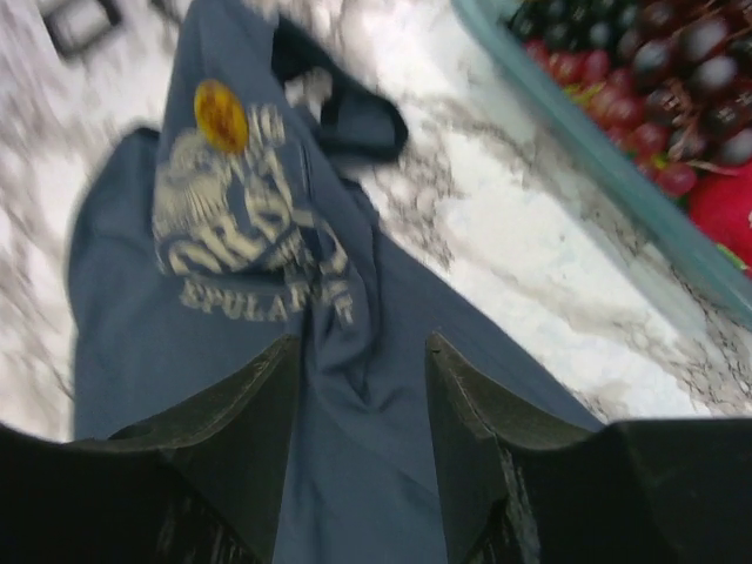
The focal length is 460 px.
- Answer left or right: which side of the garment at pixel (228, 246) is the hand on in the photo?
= right
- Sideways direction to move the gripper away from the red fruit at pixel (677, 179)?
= left
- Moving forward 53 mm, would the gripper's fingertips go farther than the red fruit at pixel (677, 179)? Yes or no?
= No
